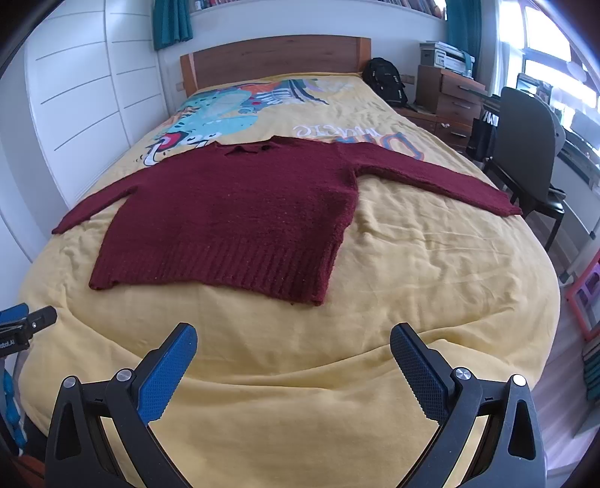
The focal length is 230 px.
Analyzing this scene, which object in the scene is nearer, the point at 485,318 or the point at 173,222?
the point at 485,318

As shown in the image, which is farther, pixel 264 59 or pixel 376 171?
pixel 264 59

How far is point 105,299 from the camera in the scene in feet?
0.87

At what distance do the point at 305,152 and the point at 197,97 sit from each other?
4.806 ft

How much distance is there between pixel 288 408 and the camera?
0.574 ft

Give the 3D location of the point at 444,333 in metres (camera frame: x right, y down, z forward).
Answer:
(0.169, 0.088, 0.213)

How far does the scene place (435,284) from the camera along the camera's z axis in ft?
0.84

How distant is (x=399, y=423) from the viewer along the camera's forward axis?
0.481 ft

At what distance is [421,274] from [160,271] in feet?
1.16

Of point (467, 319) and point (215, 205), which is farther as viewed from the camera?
point (215, 205)

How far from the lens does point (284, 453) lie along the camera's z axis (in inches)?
5.63

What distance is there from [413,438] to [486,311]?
0.19m

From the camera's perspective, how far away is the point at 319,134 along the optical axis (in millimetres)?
602

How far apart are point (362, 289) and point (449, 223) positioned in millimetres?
211

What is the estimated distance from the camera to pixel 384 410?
0.16 meters

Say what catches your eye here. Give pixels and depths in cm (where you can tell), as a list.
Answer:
- bed (431, 270): 27.1 cm
- dark chair (525, 149)
- sweater (240, 214): 35.0 cm
- wooden headboard (277, 56): 131.1 cm

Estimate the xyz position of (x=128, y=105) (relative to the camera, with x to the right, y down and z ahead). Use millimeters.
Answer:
(-1196, -1077, 1074)

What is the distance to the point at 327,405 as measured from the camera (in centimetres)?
17.4
